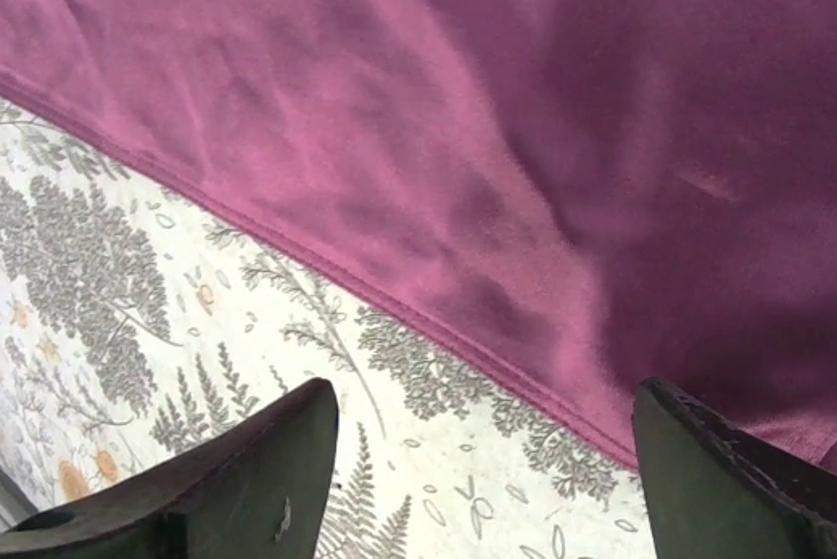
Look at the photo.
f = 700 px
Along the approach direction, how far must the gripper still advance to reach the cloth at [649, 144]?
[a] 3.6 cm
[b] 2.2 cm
[a] 3.6 cm

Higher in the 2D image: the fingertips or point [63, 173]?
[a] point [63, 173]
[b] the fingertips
[a] point [63, 173]

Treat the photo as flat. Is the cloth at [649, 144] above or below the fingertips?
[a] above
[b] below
[a] above

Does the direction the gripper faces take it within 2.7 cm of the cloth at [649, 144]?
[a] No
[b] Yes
[a] No

